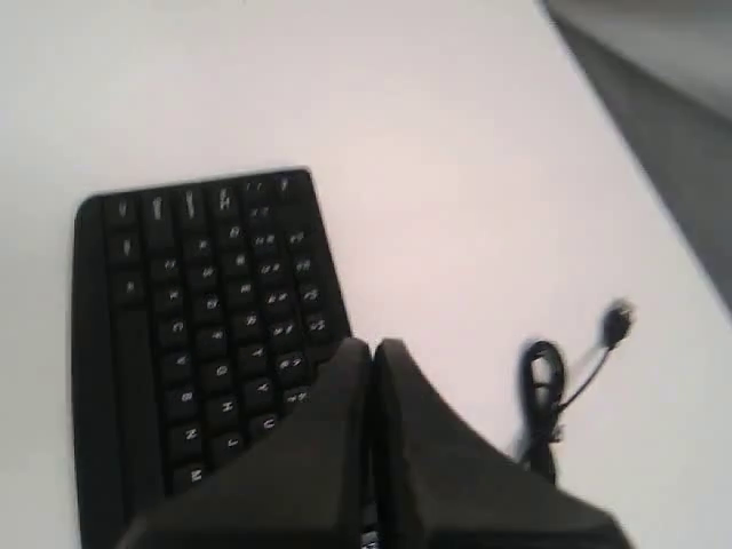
How far back from the lens is the keyboard at [195, 321], in m? Digits only. 0.310
depth from camera for the surface at [462, 372]
(Unit: m) Digits only. 0.348
distance from camera to the surface at [455, 158], in m? Digits only. 0.424
What's the distance from my viewpoint to the surface at [214, 249], in m? Digits only. 0.333
Need the closer of the surface at [549, 48] and the surface at [249, 162] to the camera. surface at [249, 162]
Does the surface at [178, 278] fall at a range of less than 0.15 m from the camera? Answer yes or no. no
Please determine how far apart the surface at [549, 48] and the keyboard at [195, 321] are. (Unit: m) Digits only. 0.389
i need the depth for the surface at [625, 332]
(Unit: m) Digits only. 0.384
